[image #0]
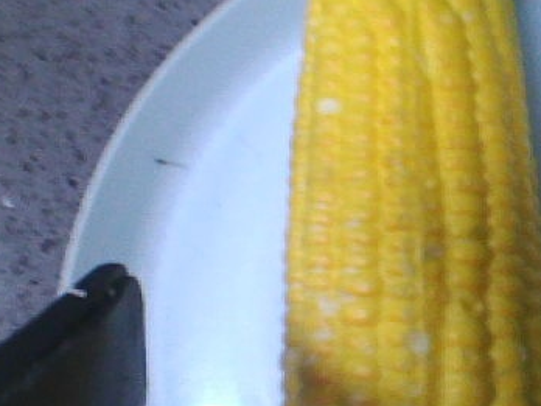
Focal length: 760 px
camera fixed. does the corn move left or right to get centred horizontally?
Left.
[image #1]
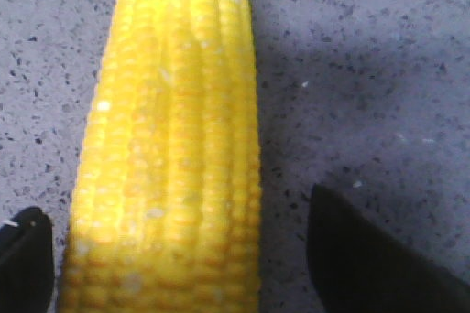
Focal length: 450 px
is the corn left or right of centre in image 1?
Left.
